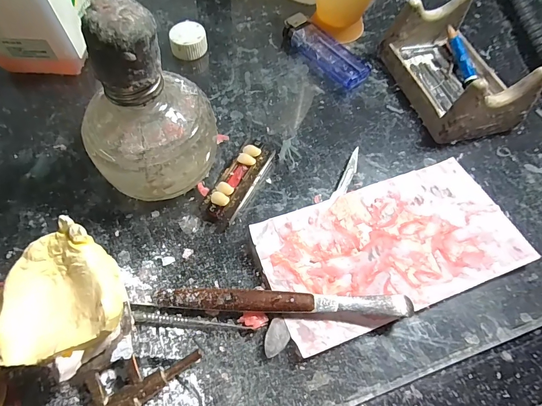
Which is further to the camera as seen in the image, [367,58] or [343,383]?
[367,58]

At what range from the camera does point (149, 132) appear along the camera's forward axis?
0.571 ft

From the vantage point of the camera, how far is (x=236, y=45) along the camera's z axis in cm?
28.0

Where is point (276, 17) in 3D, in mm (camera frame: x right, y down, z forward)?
(4, -162, 299)

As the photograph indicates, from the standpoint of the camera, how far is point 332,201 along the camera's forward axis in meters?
0.21

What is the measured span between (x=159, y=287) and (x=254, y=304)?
54 mm

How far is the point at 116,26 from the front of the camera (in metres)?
0.13

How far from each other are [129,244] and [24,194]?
80 millimetres

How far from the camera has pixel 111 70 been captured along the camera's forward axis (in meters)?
0.15

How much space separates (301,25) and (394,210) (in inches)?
6.55

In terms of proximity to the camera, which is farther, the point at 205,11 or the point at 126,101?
the point at 205,11

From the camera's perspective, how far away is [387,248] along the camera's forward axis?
203mm

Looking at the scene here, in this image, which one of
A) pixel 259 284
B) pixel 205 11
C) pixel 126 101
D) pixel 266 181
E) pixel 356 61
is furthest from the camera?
pixel 205 11

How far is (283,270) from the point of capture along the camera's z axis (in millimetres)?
190

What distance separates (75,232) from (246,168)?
10.7cm

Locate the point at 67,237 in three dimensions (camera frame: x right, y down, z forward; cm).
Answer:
(-9.6, 1.6, 15.2)

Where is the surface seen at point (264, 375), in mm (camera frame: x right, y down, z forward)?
(-4, 86, 170)

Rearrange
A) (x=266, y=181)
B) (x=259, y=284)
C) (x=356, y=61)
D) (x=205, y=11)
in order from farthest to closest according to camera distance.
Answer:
(x=205, y=11), (x=356, y=61), (x=266, y=181), (x=259, y=284)

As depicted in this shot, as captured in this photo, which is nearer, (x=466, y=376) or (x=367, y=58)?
(x=466, y=376)

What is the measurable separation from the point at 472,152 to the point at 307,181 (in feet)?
0.38

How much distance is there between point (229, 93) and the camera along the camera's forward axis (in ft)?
0.84

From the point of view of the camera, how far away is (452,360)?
7.20 inches

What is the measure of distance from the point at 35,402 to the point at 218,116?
0.20 metres
